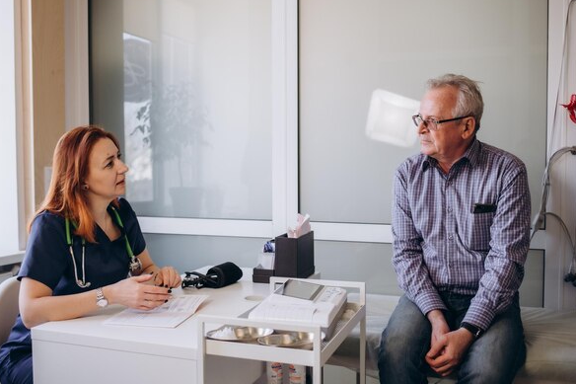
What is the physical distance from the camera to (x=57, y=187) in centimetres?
173

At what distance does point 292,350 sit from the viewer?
127 cm

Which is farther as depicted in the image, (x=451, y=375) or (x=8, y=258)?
(x=8, y=258)

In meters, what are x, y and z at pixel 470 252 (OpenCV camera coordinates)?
(0.64, 0.21, 1.90)

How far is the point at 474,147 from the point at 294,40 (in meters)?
1.17

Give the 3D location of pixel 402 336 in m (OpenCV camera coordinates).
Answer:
(0.37, 0.47, 1.75)

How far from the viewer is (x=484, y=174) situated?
189 cm

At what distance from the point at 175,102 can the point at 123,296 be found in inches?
63.5

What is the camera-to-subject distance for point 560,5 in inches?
91.0

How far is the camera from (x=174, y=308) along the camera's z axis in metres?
1.62

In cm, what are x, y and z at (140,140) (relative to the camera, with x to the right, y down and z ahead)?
(-83, -29, 307)

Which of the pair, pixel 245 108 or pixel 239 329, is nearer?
pixel 239 329

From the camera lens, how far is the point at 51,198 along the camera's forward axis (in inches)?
67.2

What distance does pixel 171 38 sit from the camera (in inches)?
117

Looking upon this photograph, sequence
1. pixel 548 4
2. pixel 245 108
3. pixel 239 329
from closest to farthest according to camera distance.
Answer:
pixel 239 329 → pixel 548 4 → pixel 245 108

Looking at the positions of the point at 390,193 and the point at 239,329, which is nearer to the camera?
the point at 239,329

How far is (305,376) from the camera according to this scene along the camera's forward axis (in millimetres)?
1711

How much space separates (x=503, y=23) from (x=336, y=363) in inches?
64.2

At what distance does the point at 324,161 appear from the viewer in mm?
2706

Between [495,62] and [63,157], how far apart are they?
1.84 metres

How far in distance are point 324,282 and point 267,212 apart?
41.6 inches

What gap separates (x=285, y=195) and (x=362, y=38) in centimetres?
85

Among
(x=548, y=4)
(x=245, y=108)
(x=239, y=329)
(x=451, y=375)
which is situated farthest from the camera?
(x=245, y=108)
